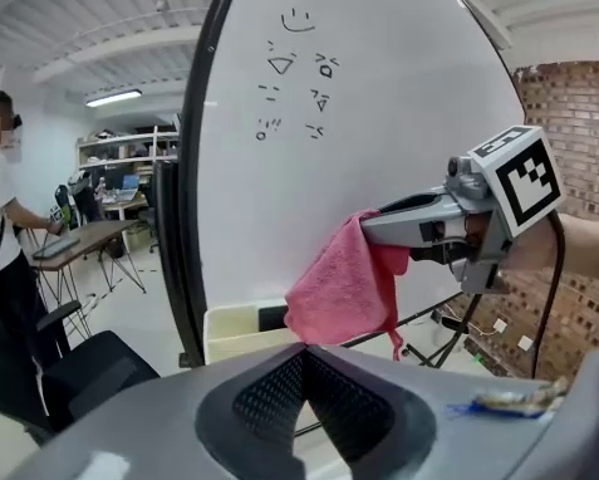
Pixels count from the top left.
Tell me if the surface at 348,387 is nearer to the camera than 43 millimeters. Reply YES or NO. NO
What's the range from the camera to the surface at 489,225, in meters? 0.121 meters
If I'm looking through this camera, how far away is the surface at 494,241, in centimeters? 12.1 centimeters
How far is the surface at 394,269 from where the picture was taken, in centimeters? 18.2 centimeters
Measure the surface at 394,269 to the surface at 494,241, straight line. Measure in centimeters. 10.2 centimeters
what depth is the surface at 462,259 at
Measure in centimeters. 15.8 centimeters
